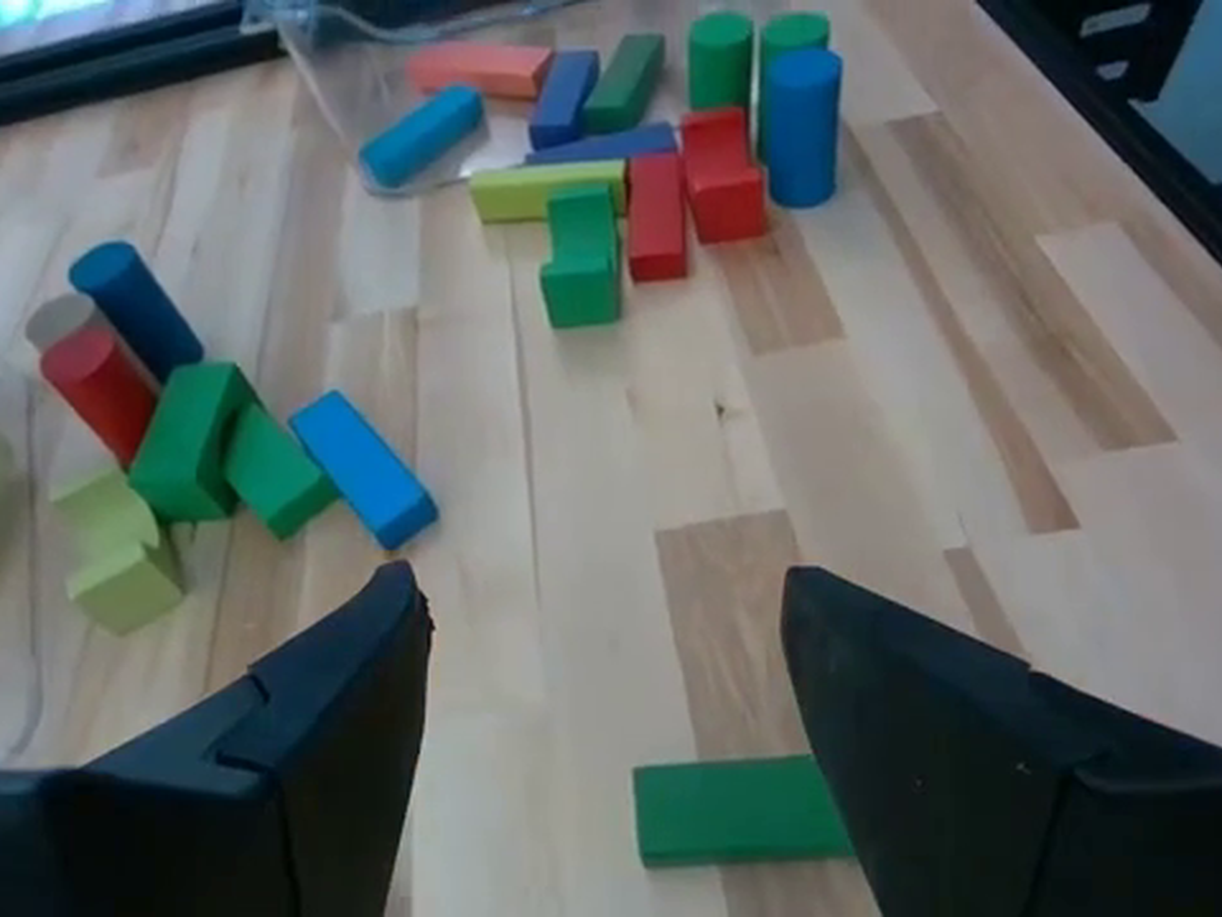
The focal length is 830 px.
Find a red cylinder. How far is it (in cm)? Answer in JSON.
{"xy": [90, 368], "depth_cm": 31.4}
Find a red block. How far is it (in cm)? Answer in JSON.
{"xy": [721, 174], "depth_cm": 36.1}
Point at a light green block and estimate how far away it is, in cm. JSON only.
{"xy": [507, 189], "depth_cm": 40.0}
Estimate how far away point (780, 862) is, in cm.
22.1
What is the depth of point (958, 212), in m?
0.36
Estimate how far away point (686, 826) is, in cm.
21.9
